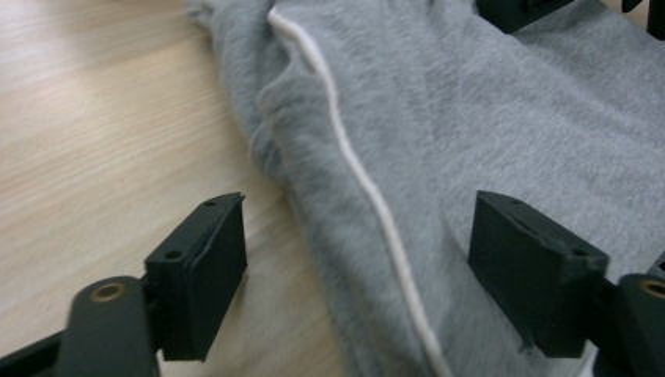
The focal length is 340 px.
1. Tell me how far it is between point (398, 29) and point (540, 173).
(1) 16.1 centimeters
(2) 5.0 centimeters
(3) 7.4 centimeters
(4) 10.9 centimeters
3
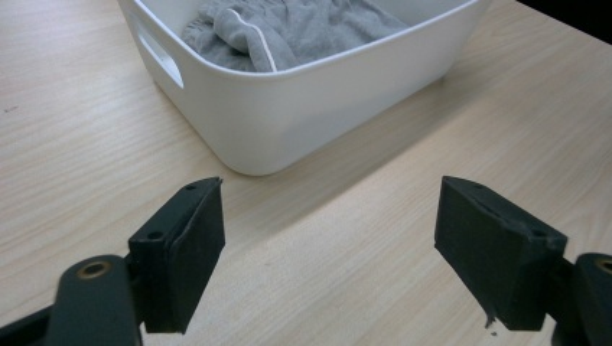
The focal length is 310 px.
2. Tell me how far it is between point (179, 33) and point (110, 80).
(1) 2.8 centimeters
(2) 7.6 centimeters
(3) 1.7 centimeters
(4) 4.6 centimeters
2
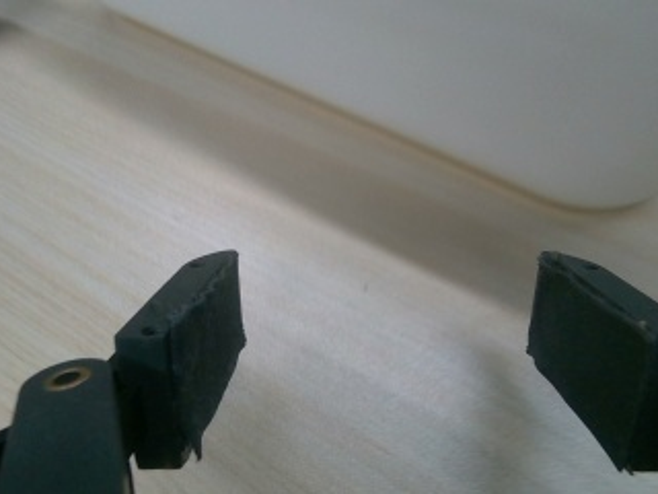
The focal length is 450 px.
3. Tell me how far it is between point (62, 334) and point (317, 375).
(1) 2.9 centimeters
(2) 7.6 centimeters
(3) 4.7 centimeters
2
